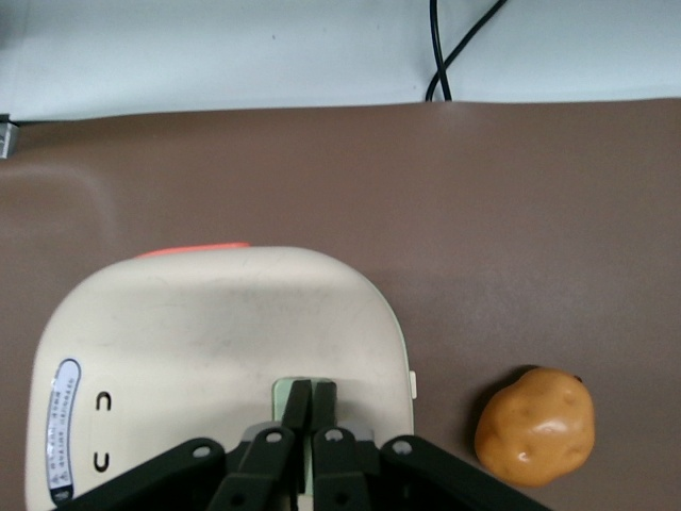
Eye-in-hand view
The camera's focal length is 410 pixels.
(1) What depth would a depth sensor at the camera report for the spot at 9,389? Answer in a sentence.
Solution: Along the camera's viewing axis, the spot at 9,389 is 39.4 centimetres out.
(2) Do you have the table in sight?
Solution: Yes
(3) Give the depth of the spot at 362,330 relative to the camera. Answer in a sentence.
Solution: In this image, the depth of the spot at 362,330 is roughly 17.4 centimetres.
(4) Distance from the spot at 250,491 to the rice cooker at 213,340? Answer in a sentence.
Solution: The spot at 250,491 lies at a distance from the rice cooker at 213,340 of about 10.1 centimetres.
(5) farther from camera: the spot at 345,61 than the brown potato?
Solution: Yes
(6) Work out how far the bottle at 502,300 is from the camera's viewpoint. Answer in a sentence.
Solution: I can't answer that: there isn't a bottle in the photo.
